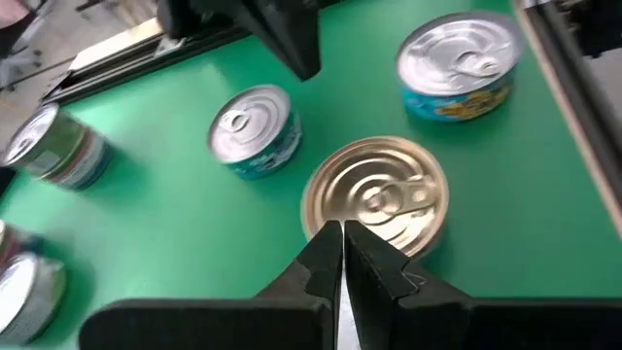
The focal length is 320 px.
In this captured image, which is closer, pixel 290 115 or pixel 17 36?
pixel 290 115

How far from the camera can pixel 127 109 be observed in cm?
45.4

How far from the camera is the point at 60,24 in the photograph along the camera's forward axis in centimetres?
410.2

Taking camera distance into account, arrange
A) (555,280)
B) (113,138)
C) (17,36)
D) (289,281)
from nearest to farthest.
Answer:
(289,281) → (555,280) → (113,138) → (17,36)

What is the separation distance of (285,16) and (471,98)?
0.135 m

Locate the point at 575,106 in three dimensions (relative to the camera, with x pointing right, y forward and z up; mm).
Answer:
(175, 208, 48)

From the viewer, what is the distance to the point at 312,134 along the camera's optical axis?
11.31 inches

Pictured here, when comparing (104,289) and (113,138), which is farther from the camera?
(113,138)

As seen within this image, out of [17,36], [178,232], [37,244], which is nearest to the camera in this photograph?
[178,232]

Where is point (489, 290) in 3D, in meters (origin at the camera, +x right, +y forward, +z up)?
(0.099, 0.176, -0.063)

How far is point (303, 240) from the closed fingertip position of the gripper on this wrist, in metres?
0.133

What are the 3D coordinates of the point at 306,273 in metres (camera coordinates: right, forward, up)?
(-0.002, 0.067, -0.020)

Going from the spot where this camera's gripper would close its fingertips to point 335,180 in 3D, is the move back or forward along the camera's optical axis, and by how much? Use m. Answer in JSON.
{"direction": "forward", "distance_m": 0.090}

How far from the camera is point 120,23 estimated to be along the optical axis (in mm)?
3285

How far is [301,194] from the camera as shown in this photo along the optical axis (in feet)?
0.849

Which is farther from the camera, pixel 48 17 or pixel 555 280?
pixel 48 17

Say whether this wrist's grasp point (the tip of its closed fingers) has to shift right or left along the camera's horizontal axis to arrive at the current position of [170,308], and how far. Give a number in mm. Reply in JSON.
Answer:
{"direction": "left", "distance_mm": 26}

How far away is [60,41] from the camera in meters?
3.785

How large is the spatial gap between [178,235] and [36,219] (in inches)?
10.33

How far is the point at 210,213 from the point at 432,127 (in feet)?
0.675

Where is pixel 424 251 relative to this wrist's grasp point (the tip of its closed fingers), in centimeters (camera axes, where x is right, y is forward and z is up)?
(4.7, 5.3, -1.9)

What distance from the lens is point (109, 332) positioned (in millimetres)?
35

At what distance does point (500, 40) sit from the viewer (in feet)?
0.710

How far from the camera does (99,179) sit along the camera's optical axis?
0.393m

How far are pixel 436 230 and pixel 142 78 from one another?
0.495m

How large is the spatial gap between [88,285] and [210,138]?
0.191 metres

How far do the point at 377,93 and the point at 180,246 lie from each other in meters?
0.225
